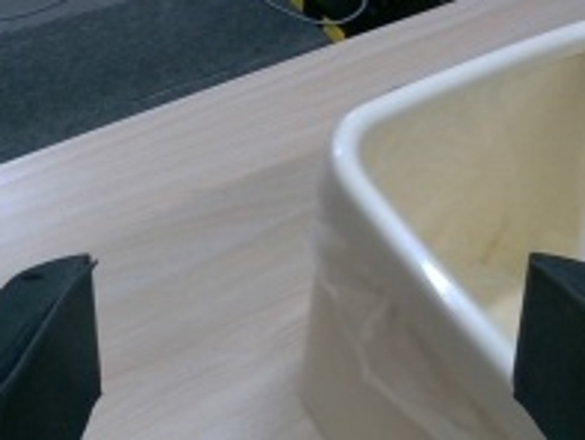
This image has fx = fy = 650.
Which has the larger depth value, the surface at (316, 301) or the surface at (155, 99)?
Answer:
The surface at (155, 99).
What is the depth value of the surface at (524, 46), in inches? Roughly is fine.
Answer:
9 inches.
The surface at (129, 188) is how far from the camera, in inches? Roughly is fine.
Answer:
15 inches.
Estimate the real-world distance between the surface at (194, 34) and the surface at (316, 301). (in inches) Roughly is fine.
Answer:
55 inches.
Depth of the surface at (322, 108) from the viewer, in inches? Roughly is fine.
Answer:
17 inches.
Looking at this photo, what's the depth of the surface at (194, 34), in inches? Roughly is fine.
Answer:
60 inches.
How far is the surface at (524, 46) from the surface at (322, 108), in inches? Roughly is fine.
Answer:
8 inches.
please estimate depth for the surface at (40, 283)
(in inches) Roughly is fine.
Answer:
3 inches.
